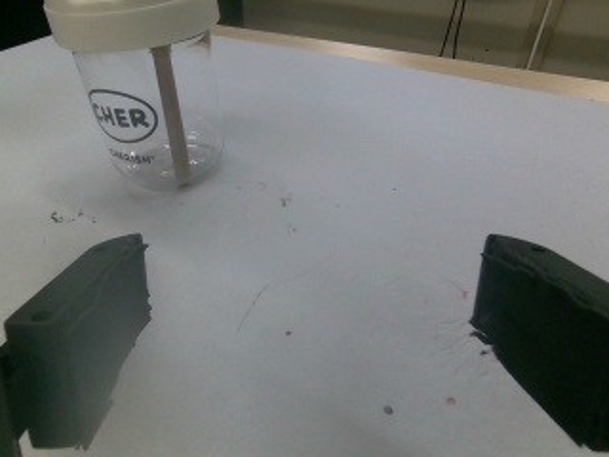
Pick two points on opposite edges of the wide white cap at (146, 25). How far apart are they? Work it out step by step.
Actual span ≈ 7.3 cm
Edge pixels: (50, 25), (210, 25)
Span in the image = 210 - 50 = 160 px
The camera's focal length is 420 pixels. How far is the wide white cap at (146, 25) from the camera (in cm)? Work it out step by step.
Depth = focal length · actual span / span in the image = 420 · 7.3 / 160 = 19.2 cm
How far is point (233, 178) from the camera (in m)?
0.255
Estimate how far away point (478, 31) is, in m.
1.269
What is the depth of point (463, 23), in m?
1.270
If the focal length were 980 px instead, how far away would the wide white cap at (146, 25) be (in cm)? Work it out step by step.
Depth = focal length · actual span / span in the image = 980 · 7.3 / 160 = 44.7 cm
